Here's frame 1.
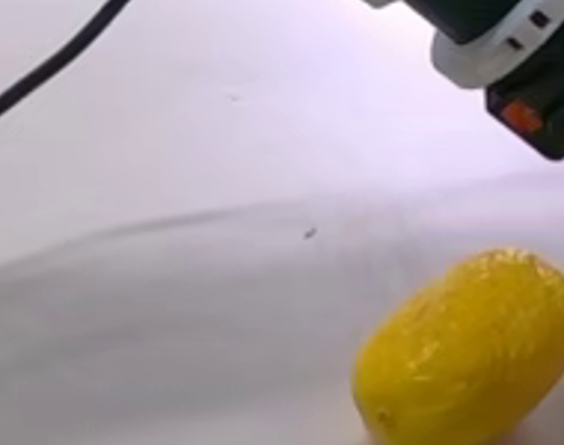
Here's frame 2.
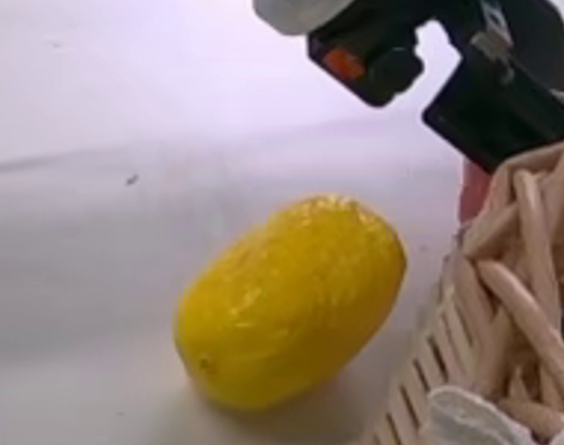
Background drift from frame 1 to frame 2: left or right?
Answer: left
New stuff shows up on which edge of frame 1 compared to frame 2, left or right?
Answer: left
